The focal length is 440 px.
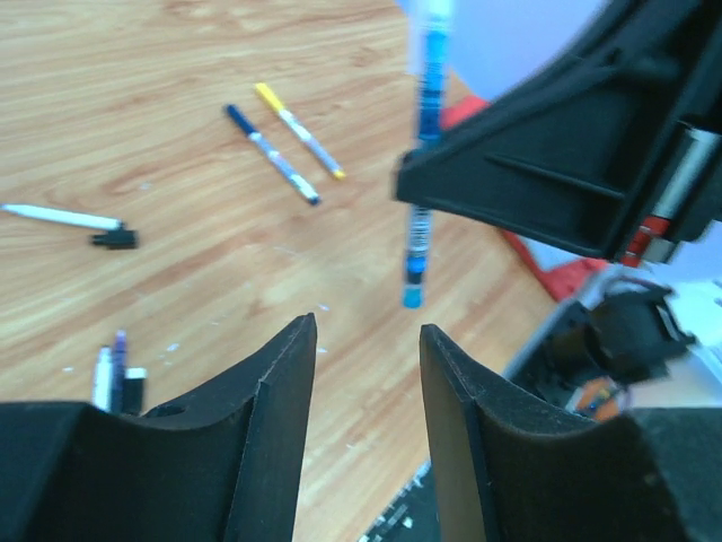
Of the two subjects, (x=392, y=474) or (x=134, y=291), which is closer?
(x=134, y=291)

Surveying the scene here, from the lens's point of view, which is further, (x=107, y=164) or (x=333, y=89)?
(x=333, y=89)

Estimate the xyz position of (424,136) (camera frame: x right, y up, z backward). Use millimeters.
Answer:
(21, 51, -160)

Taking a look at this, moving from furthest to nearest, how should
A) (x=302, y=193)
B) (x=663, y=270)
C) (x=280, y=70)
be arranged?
(x=663, y=270), (x=280, y=70), (x=302, y=193)

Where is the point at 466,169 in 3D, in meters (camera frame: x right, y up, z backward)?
(0.036, 0.038, -0.159)

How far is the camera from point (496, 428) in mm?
63

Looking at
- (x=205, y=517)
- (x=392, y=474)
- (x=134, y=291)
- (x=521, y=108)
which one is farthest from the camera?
(x=392, y=474)

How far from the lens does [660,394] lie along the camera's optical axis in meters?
0.588

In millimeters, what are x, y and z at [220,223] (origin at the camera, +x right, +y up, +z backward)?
(-138, 49, -412)

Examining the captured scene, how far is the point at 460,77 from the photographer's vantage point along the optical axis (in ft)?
2.446

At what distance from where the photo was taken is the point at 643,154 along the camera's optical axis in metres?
0.142

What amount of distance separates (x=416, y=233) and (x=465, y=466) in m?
0.115

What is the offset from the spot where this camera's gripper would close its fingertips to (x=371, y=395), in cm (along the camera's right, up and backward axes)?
(0.4, -9.2, -25.5)

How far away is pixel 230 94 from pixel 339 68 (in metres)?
0.168

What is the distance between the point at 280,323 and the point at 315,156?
20.4 centimetres

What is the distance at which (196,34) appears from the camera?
19.60 inches

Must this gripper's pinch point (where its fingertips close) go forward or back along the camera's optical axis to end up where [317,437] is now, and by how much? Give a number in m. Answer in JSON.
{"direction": "forward", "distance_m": 0.218}

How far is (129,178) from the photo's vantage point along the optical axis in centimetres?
39.0

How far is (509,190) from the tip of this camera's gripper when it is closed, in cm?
7.3

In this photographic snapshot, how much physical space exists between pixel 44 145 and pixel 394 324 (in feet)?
1.151

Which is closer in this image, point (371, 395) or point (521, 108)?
point (521, 108)

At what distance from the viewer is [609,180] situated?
15.3 cm

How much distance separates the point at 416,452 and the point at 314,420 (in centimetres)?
10.1

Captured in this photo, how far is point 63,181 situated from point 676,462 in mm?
444

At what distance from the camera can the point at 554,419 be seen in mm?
69

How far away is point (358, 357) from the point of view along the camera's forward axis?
16.32 inches

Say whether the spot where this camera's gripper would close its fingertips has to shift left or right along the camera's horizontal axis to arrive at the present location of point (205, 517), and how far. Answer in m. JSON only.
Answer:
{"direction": "left", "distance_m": 0.022}
